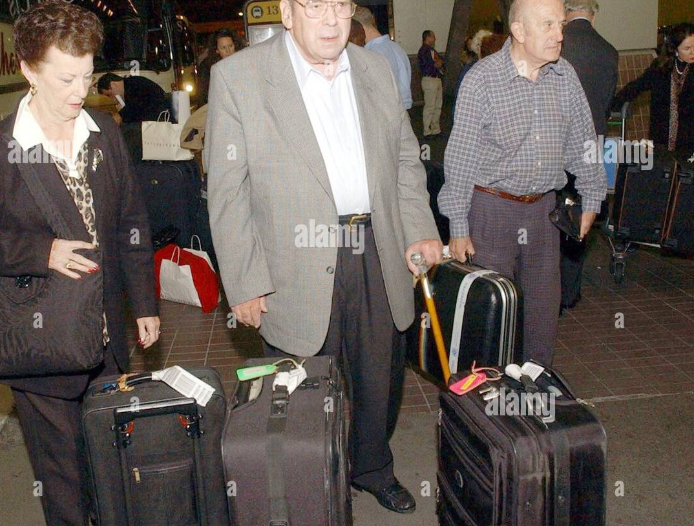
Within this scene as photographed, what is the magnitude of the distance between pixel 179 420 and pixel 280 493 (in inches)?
17.4

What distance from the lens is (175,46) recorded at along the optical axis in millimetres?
13697

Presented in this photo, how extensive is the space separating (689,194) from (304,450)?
4718 mm

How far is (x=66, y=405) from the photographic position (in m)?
2.69

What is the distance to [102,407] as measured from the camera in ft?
8.06

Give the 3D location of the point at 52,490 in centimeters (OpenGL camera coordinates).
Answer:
(-106, -82, -272)

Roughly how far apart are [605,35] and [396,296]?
7.75 m

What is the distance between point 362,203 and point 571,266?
305cm

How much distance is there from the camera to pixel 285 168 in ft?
9.29

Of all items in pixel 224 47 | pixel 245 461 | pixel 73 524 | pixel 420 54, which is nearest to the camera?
pixel 245 461

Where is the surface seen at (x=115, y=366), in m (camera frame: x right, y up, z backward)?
(-0.88, -0.39, -2.89)

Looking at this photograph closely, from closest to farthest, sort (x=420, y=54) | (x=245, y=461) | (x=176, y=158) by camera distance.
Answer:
1. (x=245, y=461)
2. (x=176, y=158)
3. (x=420, y=54)

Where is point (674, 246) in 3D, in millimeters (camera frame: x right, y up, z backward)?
(2585, 127, -6085)

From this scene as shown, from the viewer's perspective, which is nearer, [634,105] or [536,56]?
[536,56]

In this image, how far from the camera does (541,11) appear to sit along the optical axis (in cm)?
355

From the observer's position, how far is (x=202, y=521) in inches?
102

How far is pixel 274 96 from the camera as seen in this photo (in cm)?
283

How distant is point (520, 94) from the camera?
365 cm

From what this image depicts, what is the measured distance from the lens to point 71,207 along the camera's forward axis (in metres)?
2.55

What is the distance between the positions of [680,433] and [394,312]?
1.85 meters

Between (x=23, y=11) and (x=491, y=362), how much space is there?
2.30 meters

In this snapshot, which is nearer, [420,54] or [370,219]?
[370,219]

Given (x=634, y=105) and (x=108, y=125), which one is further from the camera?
(x=634, y=105)
